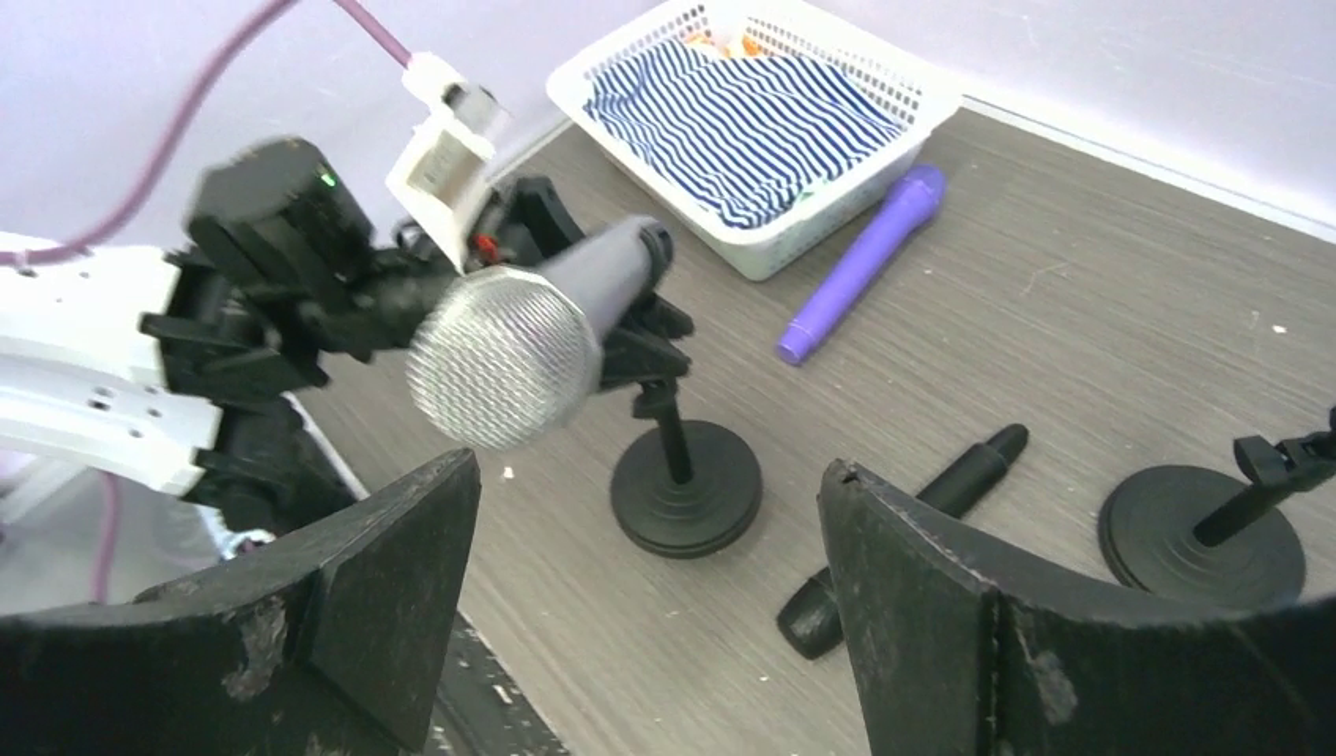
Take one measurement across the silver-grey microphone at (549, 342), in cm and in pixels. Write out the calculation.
Actual size ≈ 4.4 cm
Edge pixels: (524, 270), (574, 411)
Apparent size = √((574 - 524)² + (411 - 270)²) = 150 px
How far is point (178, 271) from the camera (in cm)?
36.2
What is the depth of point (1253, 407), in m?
0.496
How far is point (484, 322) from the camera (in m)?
0.172
